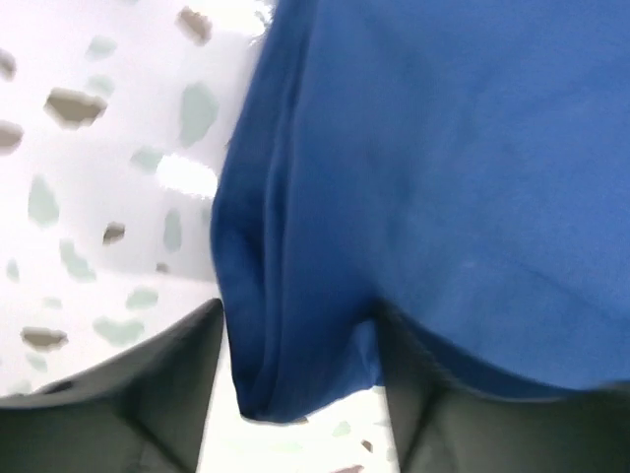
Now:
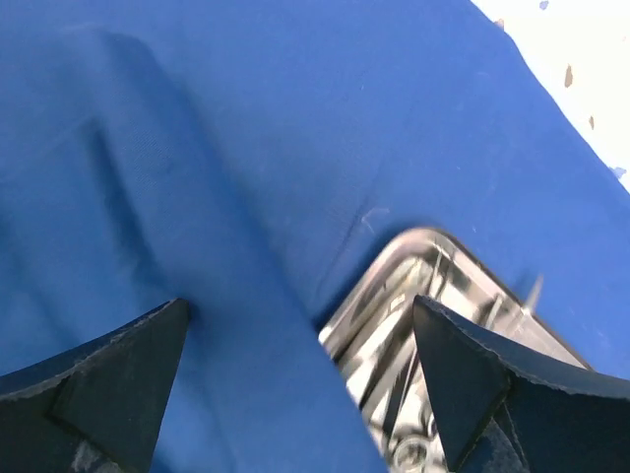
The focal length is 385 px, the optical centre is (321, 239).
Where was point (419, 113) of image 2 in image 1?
out of view
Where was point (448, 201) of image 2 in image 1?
out of view
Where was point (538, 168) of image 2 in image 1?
out of view
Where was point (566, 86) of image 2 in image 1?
out of view
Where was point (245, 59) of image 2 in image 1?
out of view
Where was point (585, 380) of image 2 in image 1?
on the gripper
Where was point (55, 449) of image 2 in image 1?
on the gripper
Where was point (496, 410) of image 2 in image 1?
on the gripper
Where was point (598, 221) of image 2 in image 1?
out of view
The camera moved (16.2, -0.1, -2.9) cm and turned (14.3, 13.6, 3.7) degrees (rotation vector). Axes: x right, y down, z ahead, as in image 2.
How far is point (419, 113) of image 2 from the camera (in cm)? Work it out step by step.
In image 1: out of view, so can't triangulate
Estimated depth ≈ 22.6 cm
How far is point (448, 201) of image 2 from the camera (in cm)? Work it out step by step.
In image 1: out of view, so can't triangulate
Estimated depth ≈ 24.1 cm
